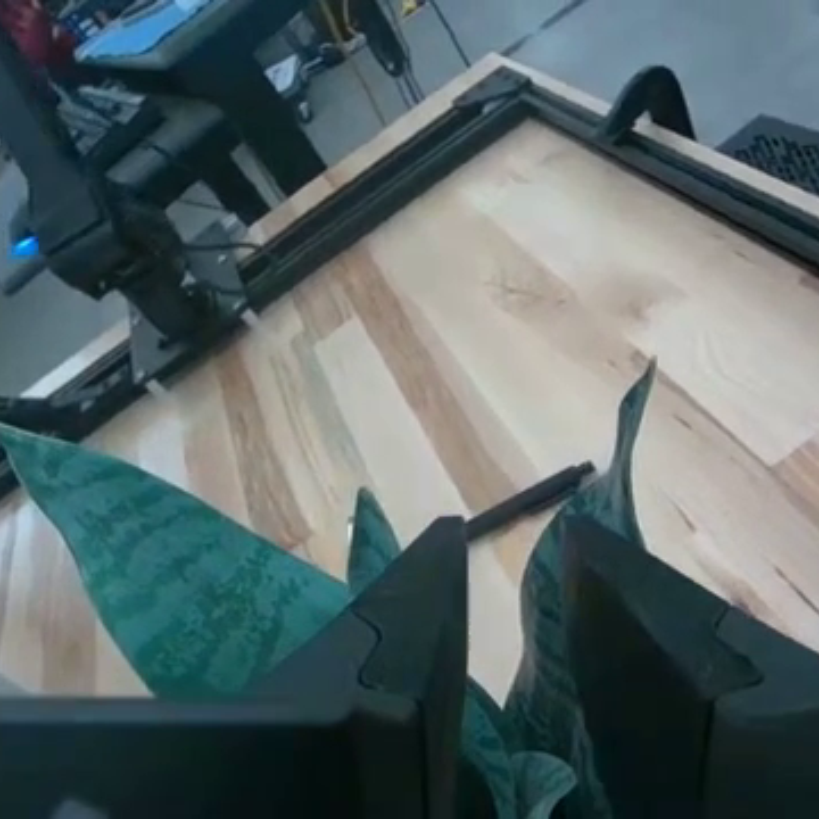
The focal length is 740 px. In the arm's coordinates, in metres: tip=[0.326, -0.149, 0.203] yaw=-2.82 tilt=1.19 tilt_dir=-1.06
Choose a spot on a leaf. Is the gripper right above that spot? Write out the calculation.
Leaf: at (208, 601)
Spot straight below the gripper: below the image
Gap right in the image ≈ -0.077 m
Gap up in the image ≈ 0.019 m
Image right, in the arm's axes = (cos(yaw), sin(yaw)) = (cos(-2.82), sin(-2.82)) = (-0.949, -0.316)
Image up, in the arm's axes = (-sin(yaw), cos(yaw)) = (0.316, -0.949)
Move = gap right · image right + gap up · image up = -0.077 · (-0.949, -0.316) + 0.019 · (0.316, -0.949) = (0.079, 0.006) m
New position = tip + move = (0.326, -0.149) + (0.079, 0.006) = (0.405, -0.143) m
Distance to move = √(0.079² + 0.006²) = 0.079 m
Lined up (within 0.02 m)? 0.079 ≥ 0.02, so no
